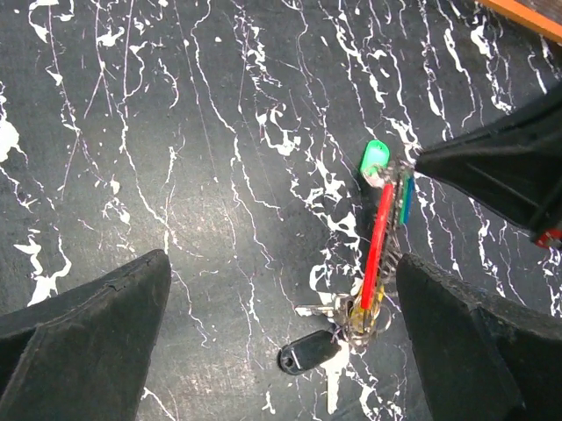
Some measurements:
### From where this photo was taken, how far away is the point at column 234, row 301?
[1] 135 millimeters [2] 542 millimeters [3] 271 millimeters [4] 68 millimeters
[3]

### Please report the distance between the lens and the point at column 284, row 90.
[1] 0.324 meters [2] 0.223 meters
[1]

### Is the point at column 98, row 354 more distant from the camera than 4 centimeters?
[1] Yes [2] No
[1]

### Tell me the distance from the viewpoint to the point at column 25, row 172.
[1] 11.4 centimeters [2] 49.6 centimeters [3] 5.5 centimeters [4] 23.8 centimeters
[4]

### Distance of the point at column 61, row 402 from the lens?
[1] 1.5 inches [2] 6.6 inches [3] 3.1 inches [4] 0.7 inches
[3]

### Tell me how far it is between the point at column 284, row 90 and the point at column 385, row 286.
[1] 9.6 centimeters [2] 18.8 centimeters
[2]

